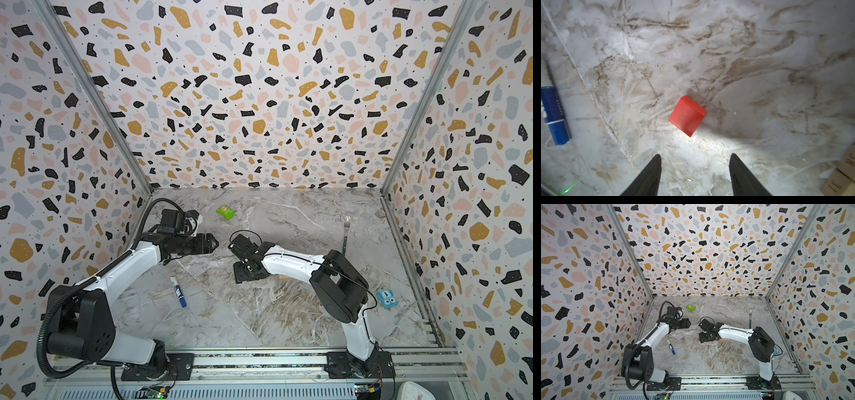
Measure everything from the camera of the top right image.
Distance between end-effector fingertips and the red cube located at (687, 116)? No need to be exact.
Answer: 0.04 meters
